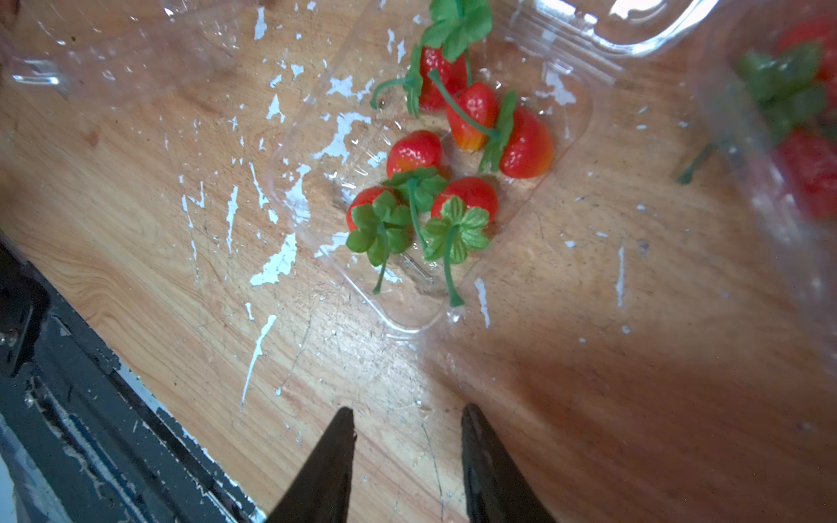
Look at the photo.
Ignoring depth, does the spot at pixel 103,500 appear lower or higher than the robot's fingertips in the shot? lower
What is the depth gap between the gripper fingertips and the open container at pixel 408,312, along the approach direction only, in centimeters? 4.9
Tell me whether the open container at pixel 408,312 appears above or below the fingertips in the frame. above
